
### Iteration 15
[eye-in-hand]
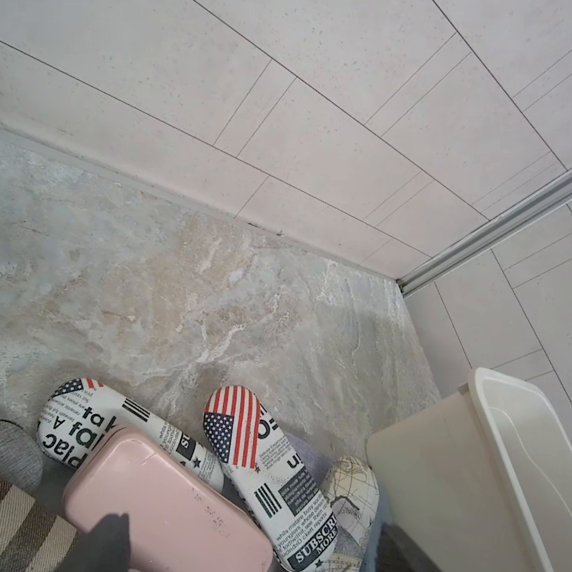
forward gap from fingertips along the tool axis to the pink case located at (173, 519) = 0.13 meters

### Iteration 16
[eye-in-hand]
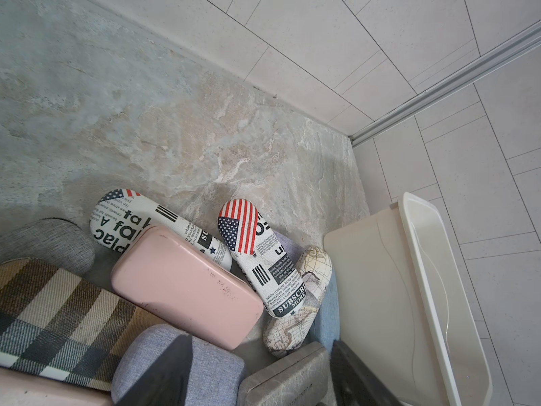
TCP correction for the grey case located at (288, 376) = 0.03 meters to the right / 0.19 meters down
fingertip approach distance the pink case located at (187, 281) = 0.11 meters
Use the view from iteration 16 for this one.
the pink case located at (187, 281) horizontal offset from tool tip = 0.08 meters to the left
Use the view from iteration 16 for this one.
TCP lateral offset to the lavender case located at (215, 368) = 0.04 meters to the left
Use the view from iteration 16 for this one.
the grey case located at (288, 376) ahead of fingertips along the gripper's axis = 0.09 meters
